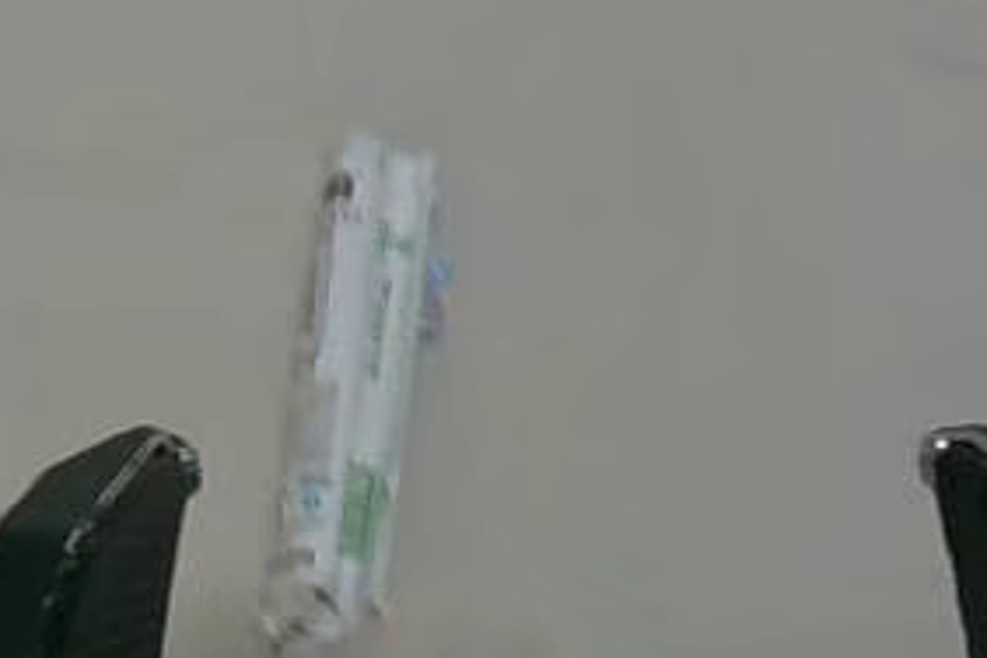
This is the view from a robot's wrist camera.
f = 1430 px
For the thin white wrapped packet at pixel <351, 386>, the width is 3.2 cm.
In camera coordinates, the thin white wrapped packet at pixel <351, 386> has a depth of 36.3 cm.
